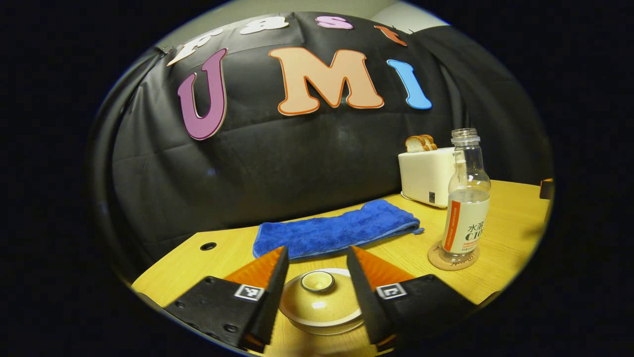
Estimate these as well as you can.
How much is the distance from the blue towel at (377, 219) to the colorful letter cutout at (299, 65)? 51cm.
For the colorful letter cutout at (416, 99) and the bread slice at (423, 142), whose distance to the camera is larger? The colorful letter cutout.
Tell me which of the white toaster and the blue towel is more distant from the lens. The white toaster.
